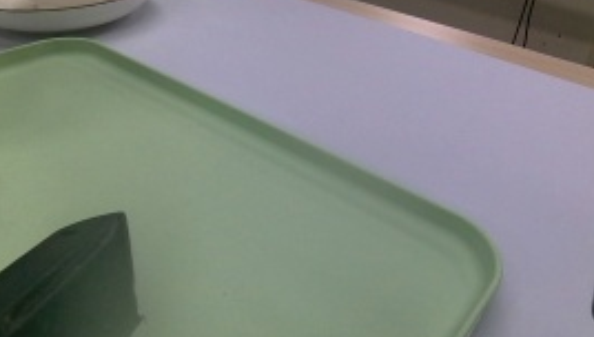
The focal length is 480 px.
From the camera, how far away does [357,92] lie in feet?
1.19

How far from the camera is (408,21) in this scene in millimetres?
564

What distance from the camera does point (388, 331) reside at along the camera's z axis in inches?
7.43

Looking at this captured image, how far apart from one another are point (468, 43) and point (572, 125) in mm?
213

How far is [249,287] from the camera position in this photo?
20.8 cm

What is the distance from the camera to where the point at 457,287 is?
20.6 cm

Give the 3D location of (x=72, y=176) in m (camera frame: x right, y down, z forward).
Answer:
(-0.123, 0.005, 0.270)

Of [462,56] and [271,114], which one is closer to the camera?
[271,114]

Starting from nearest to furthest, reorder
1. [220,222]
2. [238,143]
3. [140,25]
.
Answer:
[220,222] < [238,143] < [140,25]

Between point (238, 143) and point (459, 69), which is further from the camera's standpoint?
point (459, 69)

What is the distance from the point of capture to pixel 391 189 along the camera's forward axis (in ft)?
0.82

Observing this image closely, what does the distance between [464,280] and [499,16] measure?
54.77 inches

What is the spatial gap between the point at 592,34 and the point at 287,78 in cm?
125.9

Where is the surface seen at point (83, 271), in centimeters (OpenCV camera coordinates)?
(-2.9, 1.4, 6.5)

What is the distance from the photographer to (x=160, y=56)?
40.5 centimetres

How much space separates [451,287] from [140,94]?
24.6cm

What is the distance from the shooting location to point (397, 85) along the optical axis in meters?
0.37

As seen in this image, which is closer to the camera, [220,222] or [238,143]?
[220,222]

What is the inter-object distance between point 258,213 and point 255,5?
328 millimetres

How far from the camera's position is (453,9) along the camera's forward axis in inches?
58.31

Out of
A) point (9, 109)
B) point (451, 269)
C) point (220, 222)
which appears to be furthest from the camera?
point (9, 109)

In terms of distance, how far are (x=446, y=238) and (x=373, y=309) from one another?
0.06 metres

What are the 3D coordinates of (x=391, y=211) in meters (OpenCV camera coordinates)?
(0.049, 0.022, 0.246)
